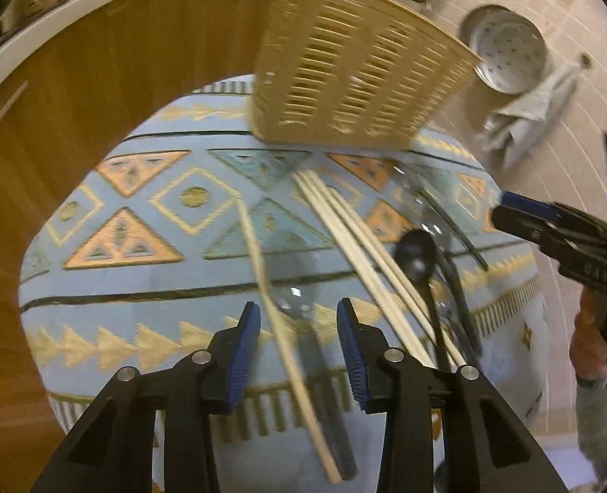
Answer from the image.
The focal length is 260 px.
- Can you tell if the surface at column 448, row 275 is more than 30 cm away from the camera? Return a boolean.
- False
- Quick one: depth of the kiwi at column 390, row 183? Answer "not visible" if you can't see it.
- not visible
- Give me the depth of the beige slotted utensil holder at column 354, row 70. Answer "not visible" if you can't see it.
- About 15 cm from the camera.
